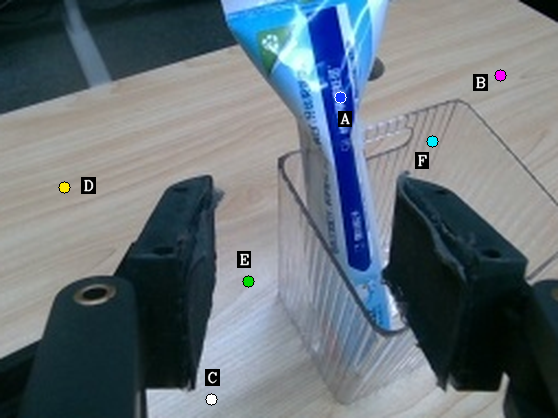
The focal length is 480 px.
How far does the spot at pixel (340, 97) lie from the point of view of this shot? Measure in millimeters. Around 179 mm.
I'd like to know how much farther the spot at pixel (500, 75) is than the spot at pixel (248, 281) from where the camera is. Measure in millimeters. About 154 mm.
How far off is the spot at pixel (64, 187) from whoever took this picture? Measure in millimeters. I'd say 343 mm.
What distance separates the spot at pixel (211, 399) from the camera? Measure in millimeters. 261 mm or so.
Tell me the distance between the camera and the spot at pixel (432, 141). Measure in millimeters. Looks like 260 mm.
